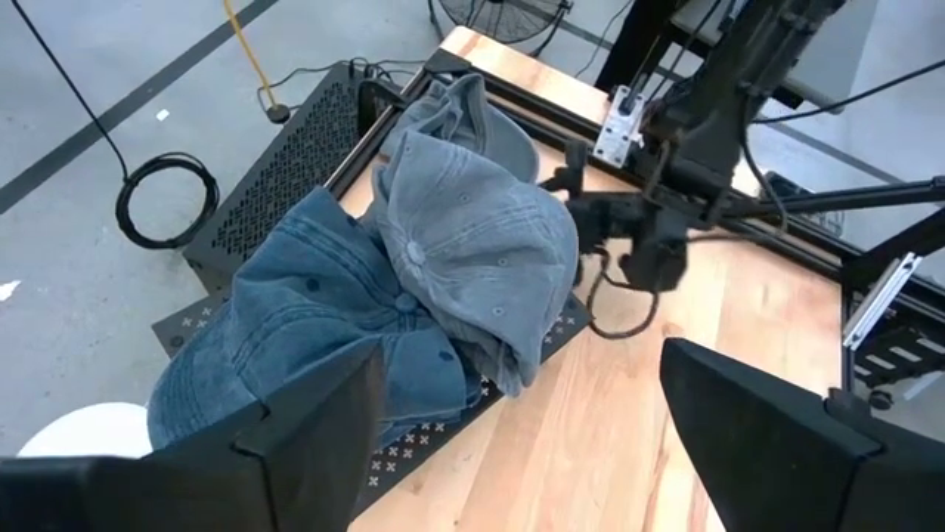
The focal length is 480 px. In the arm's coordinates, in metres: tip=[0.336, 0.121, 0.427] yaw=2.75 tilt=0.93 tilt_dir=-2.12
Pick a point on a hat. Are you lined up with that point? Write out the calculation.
Hat: at (477, 231)
Where the gripper would land if lowered vertically: (396, 521)
Gap right in the image ≈ 0.026 m
Gap up in the image ≈ 0.168 m
Image right, in the arm's axes = (cos(yaw), sin(yaw)) = (cos(2.75), sin(2.75)) = (-0.924, 0.382)
Image up, in the arm's axes = (-sin(yaw), cos(yaw)) = (-0.382, -0.924)
Move = gap right × image right + gap up × image up = 0.026 × (-0.924, 0.382) + 0.168 × (-0.382, -0.924) = (-0.088, -0.145) m
Goal = tip + move = (0.336, 0.121) + (-0.088, -0.145) = (0.248, -0.024) m
Distance to move = √((-0.088)² + (-0.145)²) = 0.170 m
Lined up (within 0.02 m)? 0.170 ≥ 0.02, so no
